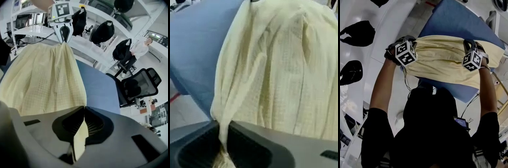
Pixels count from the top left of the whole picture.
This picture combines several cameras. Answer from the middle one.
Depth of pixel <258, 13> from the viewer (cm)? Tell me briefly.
The camera sees pixel <258, 13> at a depth of 23.6 cm.

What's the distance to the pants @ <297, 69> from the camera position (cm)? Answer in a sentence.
The camera sees the pants @ <297, 69> at a depth of 19.5 cm.

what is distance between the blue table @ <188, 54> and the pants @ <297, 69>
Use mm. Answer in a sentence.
The 3D distance between the blue table @ <188, 54> and the pants @ <297, 69> comes to 222 mm.

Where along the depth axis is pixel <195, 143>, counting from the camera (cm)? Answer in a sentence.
Seen from the camera, pixel <195, 143> lies at a depth of 6.9 cm.

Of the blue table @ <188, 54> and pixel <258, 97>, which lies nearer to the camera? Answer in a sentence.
In the depth comparison of the blue table @ <188, 54> and pixel <258, 97>, the closer one is pixel <258, 97>.

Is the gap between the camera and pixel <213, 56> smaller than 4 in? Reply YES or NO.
NO

